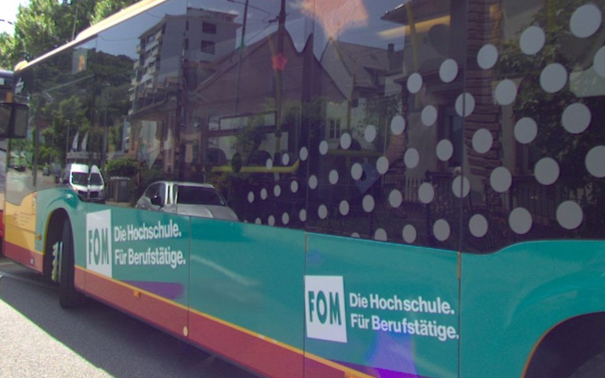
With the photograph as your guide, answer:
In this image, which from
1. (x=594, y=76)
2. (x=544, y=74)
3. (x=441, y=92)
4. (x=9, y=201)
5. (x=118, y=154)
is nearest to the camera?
(x=594, y=76)

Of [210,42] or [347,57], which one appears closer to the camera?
[210,42]

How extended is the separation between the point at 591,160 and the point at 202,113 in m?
7.44

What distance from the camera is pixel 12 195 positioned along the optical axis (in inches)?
321

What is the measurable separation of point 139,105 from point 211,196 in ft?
19.6

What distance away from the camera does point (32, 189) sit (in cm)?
727

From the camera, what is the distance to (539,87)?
2.27 meters

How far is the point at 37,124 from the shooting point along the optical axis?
7.32m

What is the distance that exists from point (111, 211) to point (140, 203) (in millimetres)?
628

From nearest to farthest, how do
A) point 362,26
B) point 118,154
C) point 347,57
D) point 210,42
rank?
1. point 210,42
2. point 362,26
3. point 347,57
4. point 118,154

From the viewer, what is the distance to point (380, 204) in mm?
5876

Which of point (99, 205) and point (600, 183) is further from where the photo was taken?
point (99, 205)

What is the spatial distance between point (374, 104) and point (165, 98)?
23.4 ft

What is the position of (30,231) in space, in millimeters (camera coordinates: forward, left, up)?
(7463, 3274, -491)

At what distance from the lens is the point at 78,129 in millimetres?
6653

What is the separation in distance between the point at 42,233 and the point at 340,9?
446cm

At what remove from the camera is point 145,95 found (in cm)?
952

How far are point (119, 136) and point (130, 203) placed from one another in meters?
2.04

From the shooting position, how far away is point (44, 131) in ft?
23.8

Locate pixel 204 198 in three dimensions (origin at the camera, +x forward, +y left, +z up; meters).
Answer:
(4.11, 0.65, -0.05)

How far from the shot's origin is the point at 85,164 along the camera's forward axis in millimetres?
6345

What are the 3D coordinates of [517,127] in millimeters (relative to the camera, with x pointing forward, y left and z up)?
(2376, -815, 228)

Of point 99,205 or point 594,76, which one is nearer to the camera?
point 594,76
